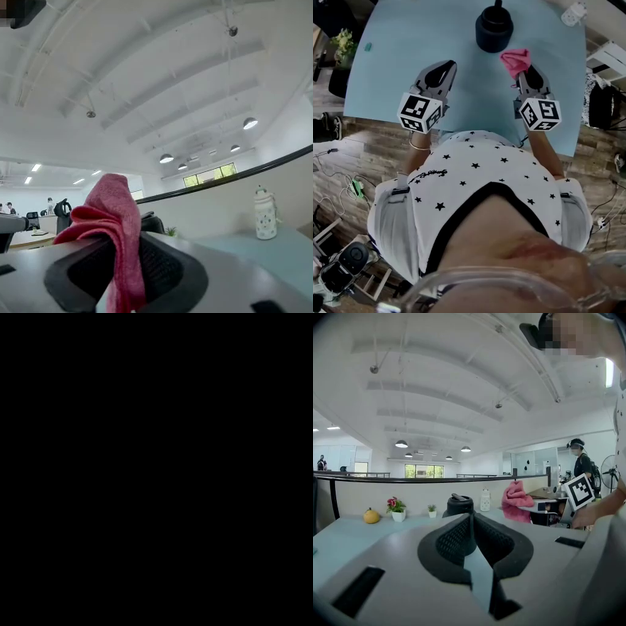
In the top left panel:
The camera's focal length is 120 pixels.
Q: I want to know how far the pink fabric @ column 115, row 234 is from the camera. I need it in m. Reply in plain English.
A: The pink fabric @ column 115, row 234 sits 0.08m from the camera.
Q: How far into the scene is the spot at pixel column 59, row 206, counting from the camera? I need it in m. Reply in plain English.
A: Looking through the camera, the spot at pixel column 59, row 206 is about 0.79m away.
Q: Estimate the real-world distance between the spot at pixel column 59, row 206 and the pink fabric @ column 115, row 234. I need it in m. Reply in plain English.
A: The spot at pixel column 59, row 206 and the pink fabric @ column 115, row 234 sit about 1.16m from each other.
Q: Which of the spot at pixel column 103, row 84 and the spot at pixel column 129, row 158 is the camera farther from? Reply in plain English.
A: Comparing the spot at pixel column 103, row 84 with the spot at pixel column 129, row 158, the object at greater depth is the spot at pixel column 129, row 158.
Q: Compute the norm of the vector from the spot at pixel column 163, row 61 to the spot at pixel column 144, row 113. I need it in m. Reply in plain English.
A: Measured in 3D, the distance from the spot at pixel column 163, row 61 to the spot at pixel column 144, row 113 is 1.72m.
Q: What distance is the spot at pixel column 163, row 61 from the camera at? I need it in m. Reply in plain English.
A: The z-distance from the camera to the spot at pixel column 163, row 61 is 2.48m.
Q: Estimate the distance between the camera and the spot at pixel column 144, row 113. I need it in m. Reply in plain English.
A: The spot at pixel column 144, row 113 is at a depth of 3.90m.
